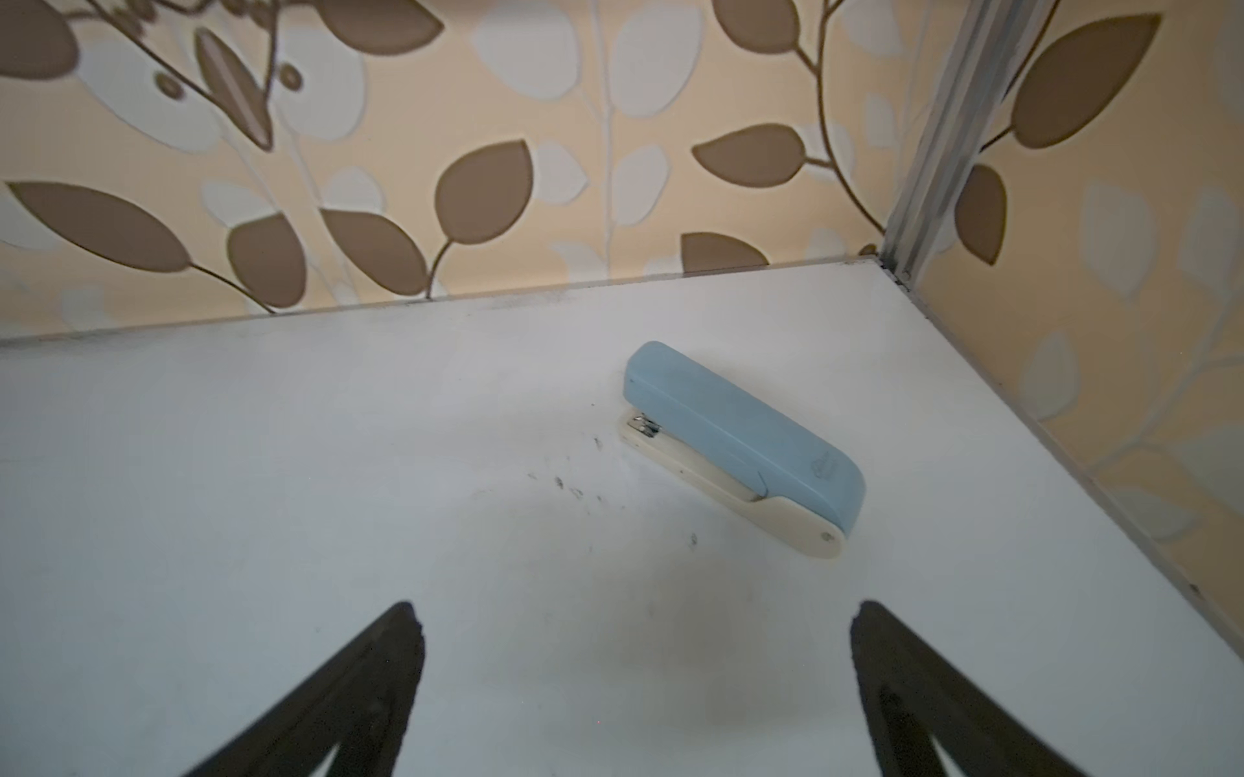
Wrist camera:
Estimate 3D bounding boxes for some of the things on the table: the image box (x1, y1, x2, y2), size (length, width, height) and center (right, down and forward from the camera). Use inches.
- blue stapler: [621, 342, 866, 558]; [5.6, 1.4, 2.5]; [2.5, 1.3, 10.1] in

